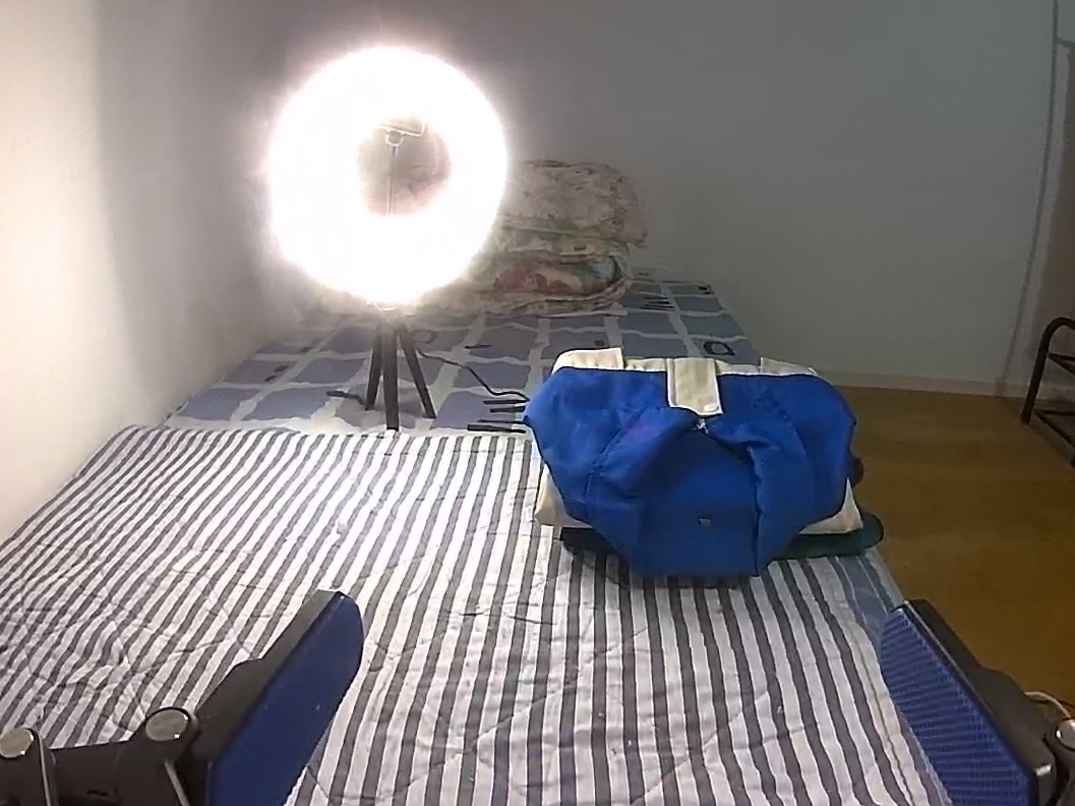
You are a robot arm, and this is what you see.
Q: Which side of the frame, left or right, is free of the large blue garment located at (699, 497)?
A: left
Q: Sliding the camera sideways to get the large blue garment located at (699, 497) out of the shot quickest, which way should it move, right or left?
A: left
